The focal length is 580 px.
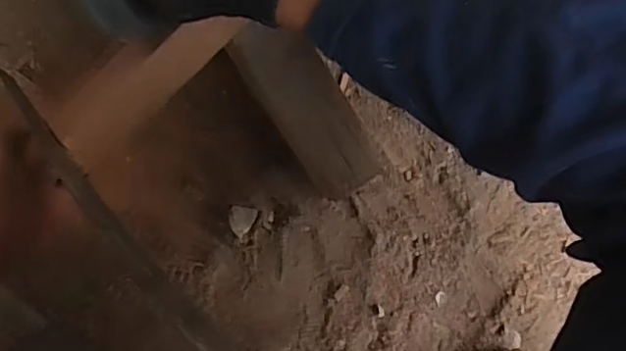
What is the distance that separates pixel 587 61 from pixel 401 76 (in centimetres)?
9.4

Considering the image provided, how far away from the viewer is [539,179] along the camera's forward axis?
0.968 ft

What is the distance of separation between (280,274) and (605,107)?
339mm

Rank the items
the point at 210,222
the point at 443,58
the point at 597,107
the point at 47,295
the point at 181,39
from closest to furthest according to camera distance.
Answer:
the point at 597,107 < the point at 443,58 < the point at 181,39 < the point at 47,295 < the point at 210,222

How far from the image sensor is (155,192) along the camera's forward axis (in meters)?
0.533

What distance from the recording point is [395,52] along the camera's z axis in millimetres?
314

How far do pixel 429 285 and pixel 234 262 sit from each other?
18.1cm

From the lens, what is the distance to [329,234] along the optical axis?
0.534m

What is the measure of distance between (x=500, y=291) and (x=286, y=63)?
0.290 metres

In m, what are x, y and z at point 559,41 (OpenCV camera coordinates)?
(0.113, -0.062, 0.267)

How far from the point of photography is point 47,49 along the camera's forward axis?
1.776 feet

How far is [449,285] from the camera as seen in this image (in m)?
0.534

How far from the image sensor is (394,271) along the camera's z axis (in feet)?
1.756

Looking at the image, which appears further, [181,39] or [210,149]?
[210,149]

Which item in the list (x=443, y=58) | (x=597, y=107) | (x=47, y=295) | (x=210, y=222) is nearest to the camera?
(x=597, y=107)

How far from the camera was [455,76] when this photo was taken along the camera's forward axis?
29.6 centimetres

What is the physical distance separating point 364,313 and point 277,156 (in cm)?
16.5

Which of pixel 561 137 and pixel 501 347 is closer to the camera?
pixel 561 137

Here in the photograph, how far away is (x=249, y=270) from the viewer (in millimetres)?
531

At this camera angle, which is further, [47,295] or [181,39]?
[47,295]

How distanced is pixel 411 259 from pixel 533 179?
0.830ft

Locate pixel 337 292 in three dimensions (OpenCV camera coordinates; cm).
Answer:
(2.2, 10.6, 52.6)

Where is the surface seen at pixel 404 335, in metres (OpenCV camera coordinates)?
(0.083, 0.145, 0.524)
